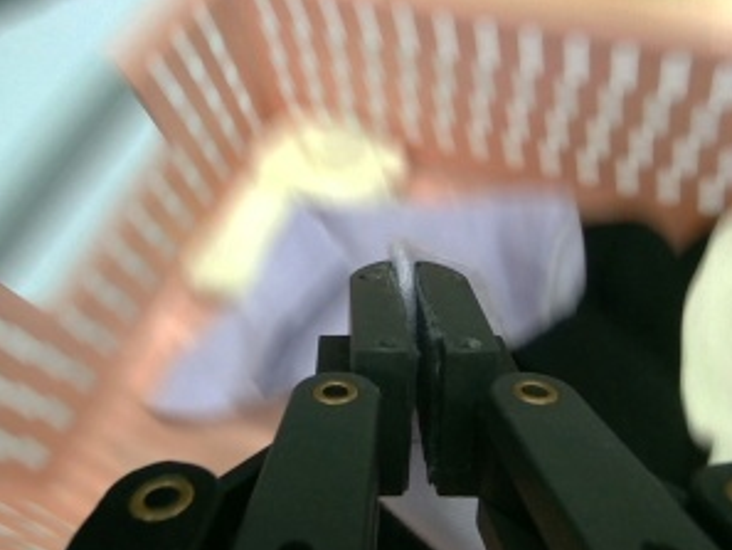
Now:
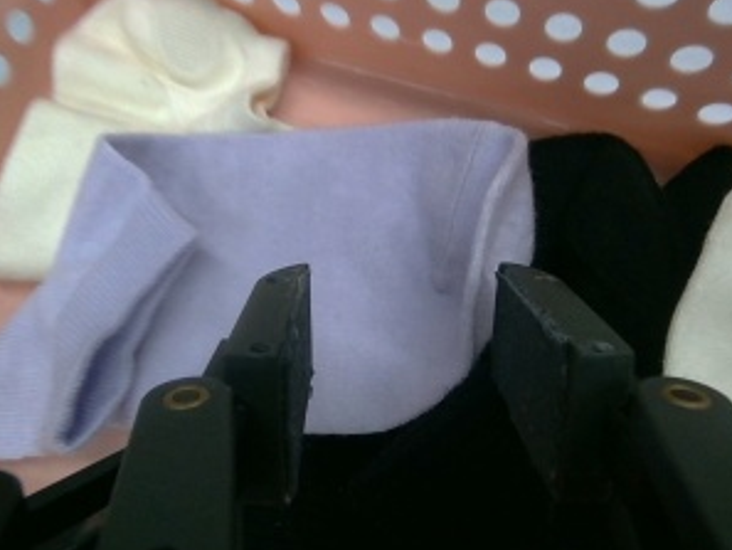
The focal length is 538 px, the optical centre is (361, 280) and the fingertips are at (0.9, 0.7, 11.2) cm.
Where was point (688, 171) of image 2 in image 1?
[696, 247]
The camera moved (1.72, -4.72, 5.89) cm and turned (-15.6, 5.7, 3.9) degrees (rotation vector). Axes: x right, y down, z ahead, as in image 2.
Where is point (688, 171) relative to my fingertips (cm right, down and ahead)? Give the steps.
Same point in image 1: (696, 247)
Lens distortion: small
With the camera's turn undone = (696, 247) rotated by (15.6, -5.7, -3.9) degrees = (635, 78)
Disparity in y = 78 − 171 = -93 px
Pixels from centre = 78 − 280 = -202 px
Depth = (focal length × move down − pixels from centre × move ahead) / disparity = (538 × (-4.72) − (-202) × 5.89) / (-93) = (-2539.36 − (-1189.78)) / (-93) = -1349.58 / (-93) = 14.5 cm
Right of the camera = (x − centre x) × depth / focal length = (688 − 361) × 14.5 / 538 = 8.8 cm
Down from the camera = (y − centre y) × depth / focal length = (171 − 280) × 14.5 / 538 = -2.9 cm
From the fingertips = (right, down, depth) − fingertips = (8.8, -2.9, 14.5) − (0.9, 0.7, 11.2) = (7.9, -3.6, 3.3) cm
Is that point where the fingertips would close? no
